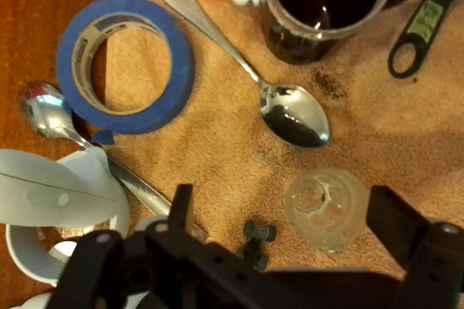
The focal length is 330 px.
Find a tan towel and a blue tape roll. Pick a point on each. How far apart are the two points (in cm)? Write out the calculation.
Tan towel: at (416, 139), depth ≈ 27.1 cm
Blue tape roll: at (110, 16), depth ≈ 26.1 cm
Offset across the image ≈ 26.9 cm
Depth offset = 27.1 - 26.1 = 1.0 cm
Distance = sqrt(offset across the image^2 + depth offset^2) = sqrt(26.9^2 + 1.0^2) = 26.9 cm
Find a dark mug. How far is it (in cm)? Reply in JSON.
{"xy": [311, 30], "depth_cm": 19.3}
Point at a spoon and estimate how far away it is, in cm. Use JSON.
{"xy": [291, 110], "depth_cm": 26.3}
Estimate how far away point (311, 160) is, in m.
0.275
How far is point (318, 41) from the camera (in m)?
0.204
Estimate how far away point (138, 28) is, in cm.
28.3
